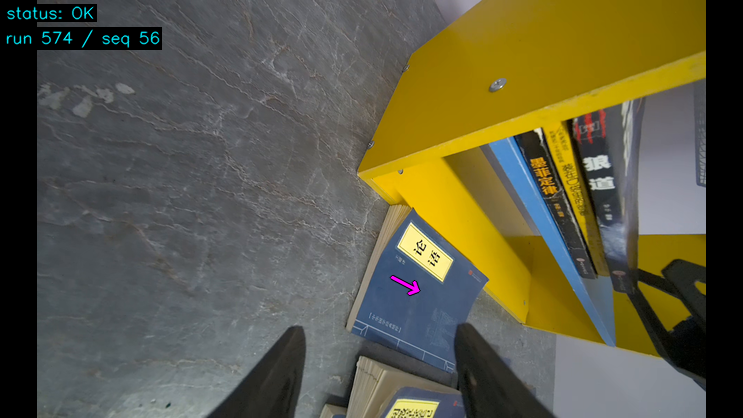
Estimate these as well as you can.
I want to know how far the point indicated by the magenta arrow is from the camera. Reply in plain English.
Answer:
It's about 0.272 metres away.
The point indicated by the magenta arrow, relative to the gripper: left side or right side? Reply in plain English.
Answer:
Right, that's it.
